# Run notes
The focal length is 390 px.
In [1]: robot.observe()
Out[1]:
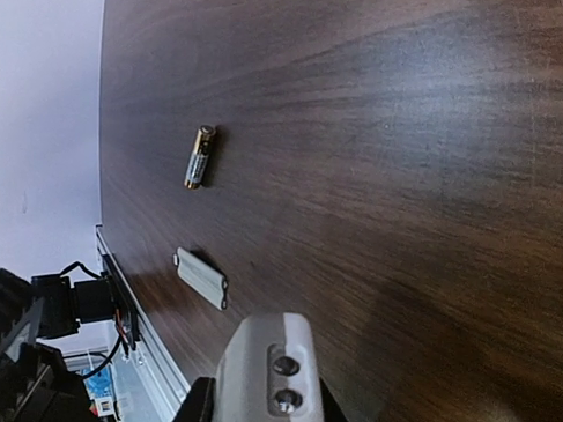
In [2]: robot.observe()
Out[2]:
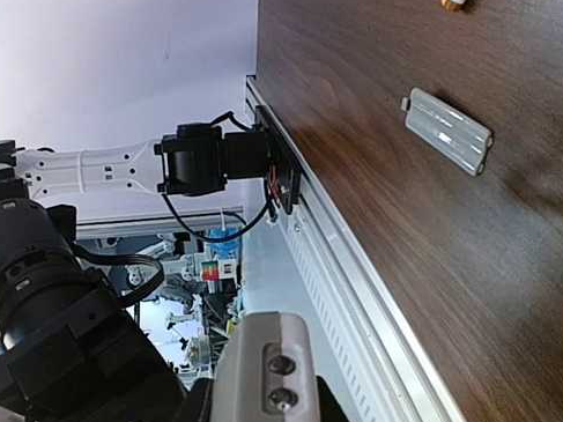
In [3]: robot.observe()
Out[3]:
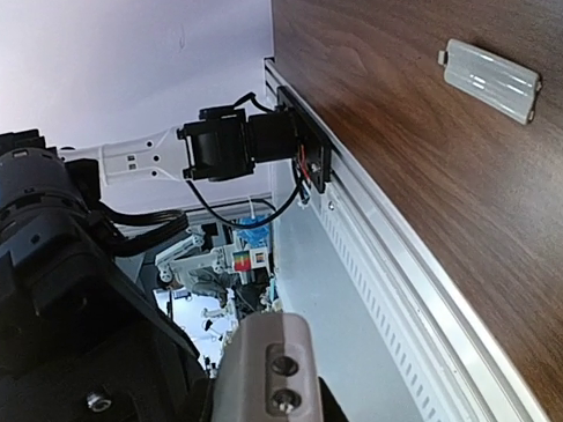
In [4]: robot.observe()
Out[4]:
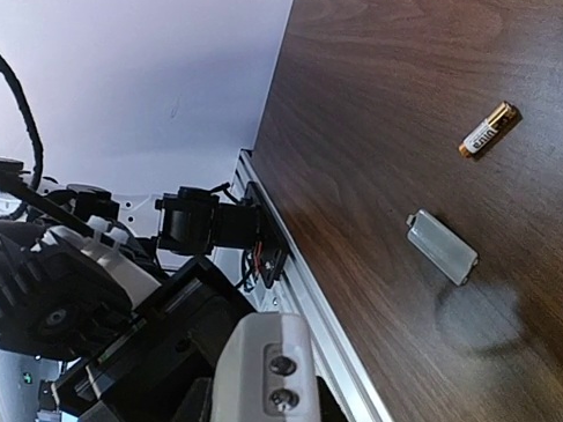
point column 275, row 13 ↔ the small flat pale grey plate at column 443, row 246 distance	20.7 inches.
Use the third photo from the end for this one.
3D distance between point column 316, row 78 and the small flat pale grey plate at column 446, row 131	7.8 inches.
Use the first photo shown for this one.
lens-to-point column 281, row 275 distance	7.0 inches.
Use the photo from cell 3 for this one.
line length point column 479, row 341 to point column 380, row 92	7.4 inches.
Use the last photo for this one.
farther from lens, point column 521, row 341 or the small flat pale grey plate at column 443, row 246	The small flat pale grey plate at column 443, row 246.
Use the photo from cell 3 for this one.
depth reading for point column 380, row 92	11.0 inches.
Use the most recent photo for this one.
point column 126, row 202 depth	18.0 inches.
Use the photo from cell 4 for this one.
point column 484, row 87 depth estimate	8.4 inches.
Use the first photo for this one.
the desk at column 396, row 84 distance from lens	4.5 inches.
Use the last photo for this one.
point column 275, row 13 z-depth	23.8 inches.
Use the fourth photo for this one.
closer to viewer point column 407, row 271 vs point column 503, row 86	Point column 503, row 86.
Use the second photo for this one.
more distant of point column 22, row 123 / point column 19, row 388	Point column 22, row 123.
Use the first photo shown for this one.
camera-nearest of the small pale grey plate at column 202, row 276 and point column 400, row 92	Point column 400, row 92.
